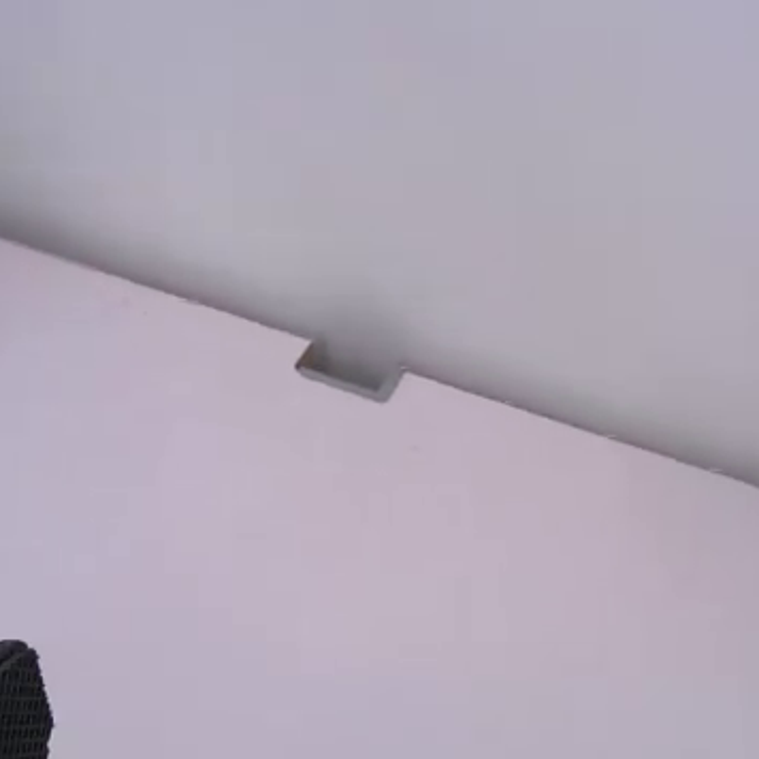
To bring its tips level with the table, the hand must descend 286 mm.
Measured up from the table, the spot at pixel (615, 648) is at 0 mm.
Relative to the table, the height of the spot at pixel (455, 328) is 26 mm.
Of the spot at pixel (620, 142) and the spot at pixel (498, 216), the spot at pixel (498, 216) is lower.
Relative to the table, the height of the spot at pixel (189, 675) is 0 mm.
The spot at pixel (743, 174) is 178 mm above the table.
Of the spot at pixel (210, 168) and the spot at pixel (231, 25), the spot at pixel (231, 25) is higher.
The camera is 377 mm above the table.
